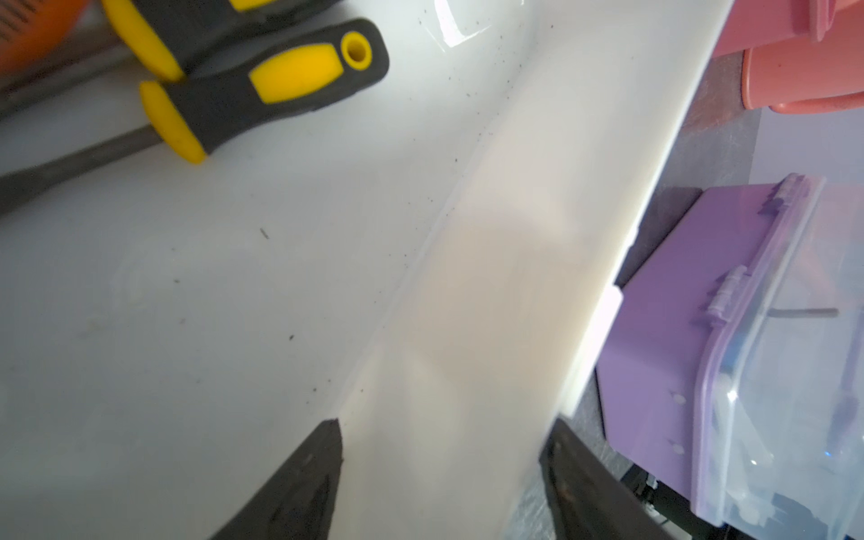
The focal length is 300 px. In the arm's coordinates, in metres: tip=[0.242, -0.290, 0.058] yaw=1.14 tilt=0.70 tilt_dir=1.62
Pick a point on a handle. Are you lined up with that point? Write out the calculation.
Handle: pixel (322, 66)
Going straight down, the gripper lands at: (434, 437)
Error right in the image ≈ -0.020 m
Error up in the image ≈ 0.104 m
Image right, in the arm's axes = (cos(yaw), sin(yaw)) = (cos(1.14), sin(1.14)) = (0.418, 0.909)
Image up, in the arm's axes = (-sin(yaw), cos(yaw)) = (-0.909, 0.418)
Move = error right × image right + error up × image up = -0.020 × (0.418, 0.909) + 0.104 × (-0.909, 0.418) = (-0.103, 0.025) m
Target = tip + move = (0.242, -0.290) + (-0.103, 0.025) = (0.139, -0.265) m
Distance to move = √((-0.103)² + 0.025²) = 0.106 m
Lined up (within 0.02 m)? 0.106 ≥ 0.02, so no
